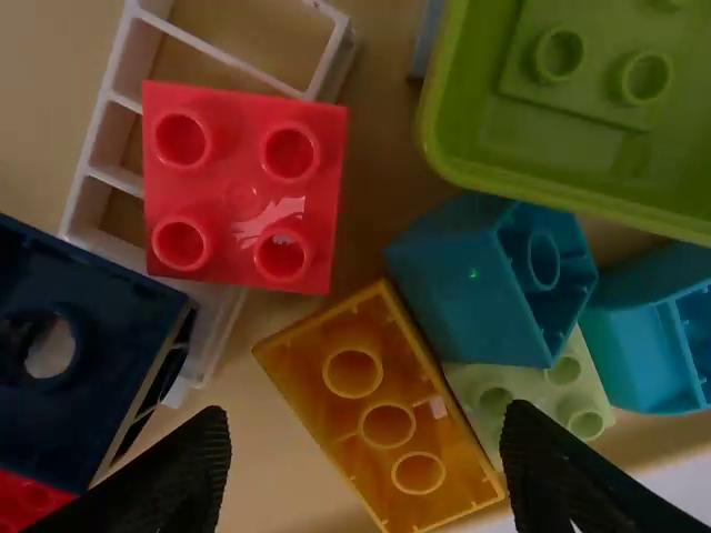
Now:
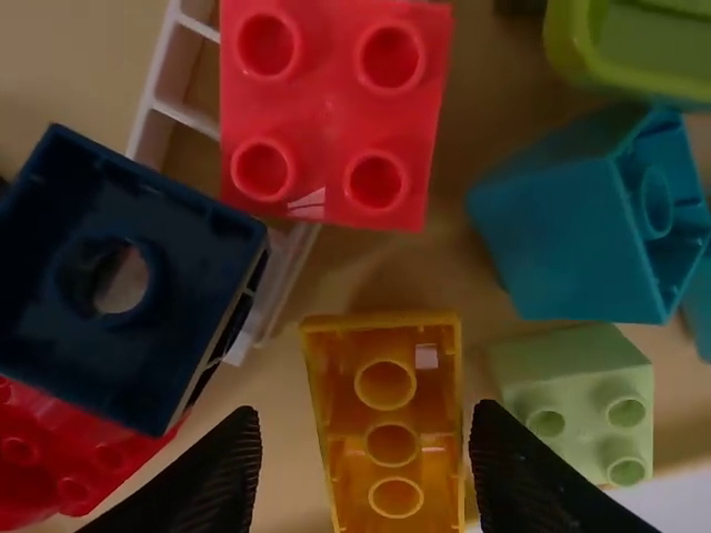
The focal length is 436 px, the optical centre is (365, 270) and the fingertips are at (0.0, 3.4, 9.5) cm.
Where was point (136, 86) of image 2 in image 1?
[74, 149]
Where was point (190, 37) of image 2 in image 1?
[124, 112]
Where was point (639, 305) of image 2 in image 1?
[528, 350]
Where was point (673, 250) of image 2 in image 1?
[560, 298]
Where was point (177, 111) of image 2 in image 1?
[112, 177]
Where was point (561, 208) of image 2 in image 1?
[458, 268]
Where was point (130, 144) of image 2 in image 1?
[68, 206]
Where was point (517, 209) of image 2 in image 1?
[423, 267]
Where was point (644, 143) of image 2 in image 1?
[529, 211]
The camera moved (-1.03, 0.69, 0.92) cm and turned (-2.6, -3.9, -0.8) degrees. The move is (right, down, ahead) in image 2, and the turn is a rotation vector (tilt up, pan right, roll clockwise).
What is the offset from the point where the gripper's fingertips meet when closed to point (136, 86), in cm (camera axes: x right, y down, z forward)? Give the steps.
Match in image 1: (74, 149)
Lens distortion: small
With the camera's turn undone = (74, 149) rotated by (2.6, 3.9, 0.8) degrees = (113, 129)
Disparity in y = 129 − 86 = 43 px
Pixels from centre = 129 − 270 = -141 px
Depth = (focal length × move down − pixels from centre × move ahead) ÷ disparity = (436 × 0.69 − (-141) × 0.92) ÷ 43 = (300.84 − (-129.72)) ÷ 43 = 430.56 ÷ 43 = 10.0 cm
Right of the camera = (x − centre x) × depth ÷ focal length = (136 − 365) × 10.0 ÷ 436 = -5.3 cm
Down from the camera = (y − centre y) × depth ÷ focal length = (86 − 270) × 10.0 ÷ 436 = -4.2 cm
Offset = (right, down, depth) − fingertips = (-5.3, -4.2, 10.0) − (0.0, 3.4, 9.5) = (-5.3, -7.6, 0.5) cm
Is that point where the fingertips would close? no
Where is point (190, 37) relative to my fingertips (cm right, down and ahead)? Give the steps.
Match in image 1: (124, 112)
Lens distortion: small
With the camera's turn undone = (124, 112) rotated by (2.6, 3.9, 0.8) degrees = (160, 92)
Disparity in y = 92 − 37 = 55 px
Pixels from centre = 92 − 270 = -178 px
Depth = (focal length × move down − pixels from centre × move ahead) ÷ disparity = (436 × 0.69 − (-178) × 0.92) ÷ 55 = (300.84 − (-163.76)) ÷ 55 = 464.6 ÷ 55 = 8.4 cm
Right of the camera = (x − centre x) × depth ÷ focal length = (190 − 365) × 8.4 ÷ 436 = -3.4 cm
Down from the camera = (y − centre y) × depth ÷ focal length = (37 − 270) × 8.4 ÷ 436 = -4.5 cm
Offset = (right, down, depth) − fingertips = (-3.4, -4.5, 8.4) − (0.0, 3.4, 9.5) = (-3.4, -7.9, -1.1) cm
Is that point where the fingertips would close? no
